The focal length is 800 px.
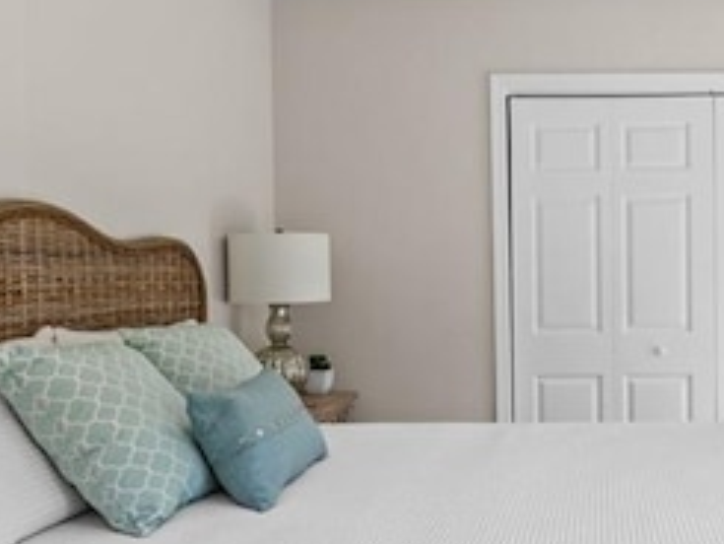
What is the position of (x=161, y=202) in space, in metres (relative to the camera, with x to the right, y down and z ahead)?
(-0.61, -0.23, 2.93)

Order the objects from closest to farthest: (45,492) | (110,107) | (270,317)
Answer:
(45,492) → (110,107) → (270,317)

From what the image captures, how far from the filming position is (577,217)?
3.49 m

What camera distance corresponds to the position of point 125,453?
173 centimetres

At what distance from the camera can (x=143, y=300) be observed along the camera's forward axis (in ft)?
8.91

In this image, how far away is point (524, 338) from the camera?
3563 millimetres

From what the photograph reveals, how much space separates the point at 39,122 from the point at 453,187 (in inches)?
68.1

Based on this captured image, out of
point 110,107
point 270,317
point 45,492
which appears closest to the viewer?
point 45,492

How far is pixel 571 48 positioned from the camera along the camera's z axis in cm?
341

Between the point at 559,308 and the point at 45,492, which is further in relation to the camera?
the point at 559,308

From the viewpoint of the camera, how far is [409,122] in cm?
364

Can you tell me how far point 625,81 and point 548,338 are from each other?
3.96ft

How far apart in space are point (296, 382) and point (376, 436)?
2.79ft

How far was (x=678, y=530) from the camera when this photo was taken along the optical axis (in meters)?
1.46

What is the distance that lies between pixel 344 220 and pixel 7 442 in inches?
84.8

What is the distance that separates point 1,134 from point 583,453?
1.64 m

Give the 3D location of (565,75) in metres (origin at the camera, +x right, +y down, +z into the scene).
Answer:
(0.90, -0.87, 3.41)

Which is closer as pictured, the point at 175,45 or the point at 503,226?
the point at 175,45

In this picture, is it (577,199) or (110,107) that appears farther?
(577,199)

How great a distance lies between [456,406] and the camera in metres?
3.64

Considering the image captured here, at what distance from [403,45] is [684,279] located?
5.38 ft

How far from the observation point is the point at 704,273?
10.9 ft

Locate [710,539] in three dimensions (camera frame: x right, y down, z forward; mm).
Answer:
(651, 507, 1398)
